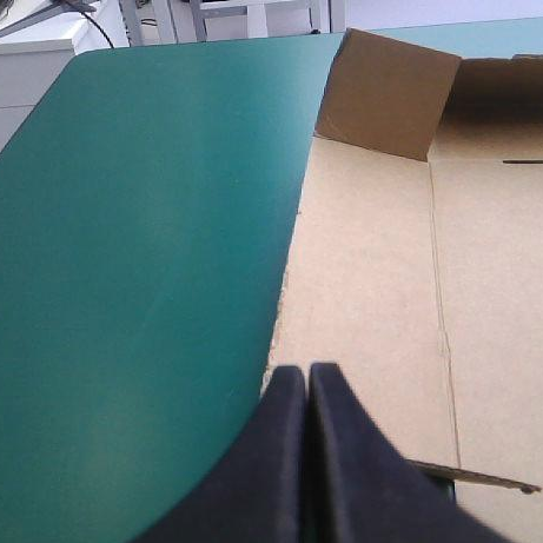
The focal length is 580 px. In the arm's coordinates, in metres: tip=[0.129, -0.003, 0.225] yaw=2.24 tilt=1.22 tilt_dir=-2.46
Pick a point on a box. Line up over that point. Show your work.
Box: at (484, 265)
Going straight down, the gripper lands: below the picture
Error right in the picture ~ 0.120 m
Error up in the picture ~ 0.220 m
Picture right, in the arm's axes = (cos(yaw), sin(yaw)) = (cos(2.24), sin(2.24)) = (-0.620, 0.784)
Picture up, in the arm's axes = (-sin(yaw), cos(yaw)) = (-0.784, -0.620)
Move = error right * picture right + error up * picture up = 0.120 * (-0.620, 0.784) + 0.220 * (-0.784, -0.620) = (-0.247, -0.042) m
Goal = tip + move = (0.129, -0.003) + (-0.247, -0.042) = (-0.118, -0.045) m
Length of the move = sqrt((-0.247)**2 + (-0.042)**2) = 0.251 m
Lined up already (within 0.02 m)? 0.251 >= 0.02, so no
